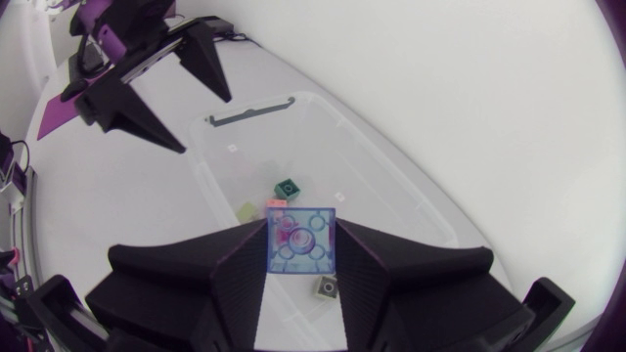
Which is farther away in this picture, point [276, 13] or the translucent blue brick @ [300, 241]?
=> point [276, 13]
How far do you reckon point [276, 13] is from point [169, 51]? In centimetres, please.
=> roughly 67.1 cm
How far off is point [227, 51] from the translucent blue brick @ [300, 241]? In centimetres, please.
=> roughly 84.7 cm
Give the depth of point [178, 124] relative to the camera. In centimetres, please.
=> roughly 43.9 cm
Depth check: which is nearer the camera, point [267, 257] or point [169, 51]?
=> point [267, 257]
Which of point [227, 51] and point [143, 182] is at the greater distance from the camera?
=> point [227, 51]
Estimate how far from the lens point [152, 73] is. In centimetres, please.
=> roughly 54.9 cm
